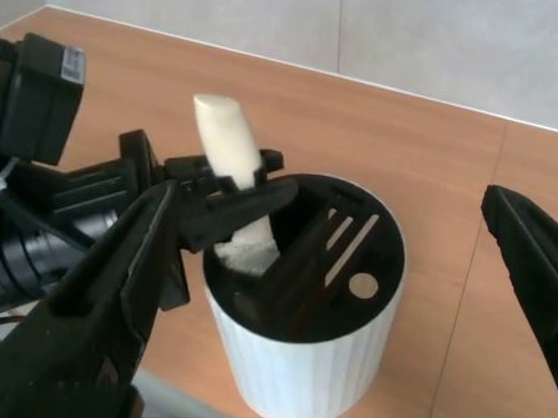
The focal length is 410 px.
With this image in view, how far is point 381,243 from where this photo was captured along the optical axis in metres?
0.31

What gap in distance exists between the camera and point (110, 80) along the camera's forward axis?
848mm

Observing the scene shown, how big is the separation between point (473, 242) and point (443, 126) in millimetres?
227

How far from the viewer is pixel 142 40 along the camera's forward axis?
90.4cm

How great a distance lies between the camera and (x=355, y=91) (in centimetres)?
71.9

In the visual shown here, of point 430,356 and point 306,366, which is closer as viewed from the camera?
point 306,366

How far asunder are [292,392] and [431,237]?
0.30 metres

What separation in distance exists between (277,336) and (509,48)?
537 millimetres

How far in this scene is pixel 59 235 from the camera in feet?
0.77

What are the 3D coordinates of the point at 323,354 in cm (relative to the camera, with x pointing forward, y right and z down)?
(27.5, 3.1, 9.8)

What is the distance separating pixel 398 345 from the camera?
16.88 inches

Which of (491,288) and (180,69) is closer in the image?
(491,288)

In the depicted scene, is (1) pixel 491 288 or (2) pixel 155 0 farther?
(2) pixel 155 0

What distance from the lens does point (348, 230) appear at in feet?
1.01

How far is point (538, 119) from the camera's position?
0.60m

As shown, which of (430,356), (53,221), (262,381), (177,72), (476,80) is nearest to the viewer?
(53,221)

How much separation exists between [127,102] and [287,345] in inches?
26.26

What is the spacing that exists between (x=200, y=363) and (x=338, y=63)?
0.55 meters

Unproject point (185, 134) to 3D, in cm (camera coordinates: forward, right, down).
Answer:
(71.1, -15.9, -12.9)

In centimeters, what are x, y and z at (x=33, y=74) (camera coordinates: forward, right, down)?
(20.5, -11.9, -6.6)

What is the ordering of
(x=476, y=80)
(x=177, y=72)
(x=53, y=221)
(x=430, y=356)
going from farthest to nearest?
1. (x=177, y=72)
2. (x=476, y=80)
3. (x=430, y=356)
4. (x=53, y=221)

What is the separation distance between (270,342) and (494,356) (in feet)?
0.92

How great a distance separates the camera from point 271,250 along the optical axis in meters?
0.30
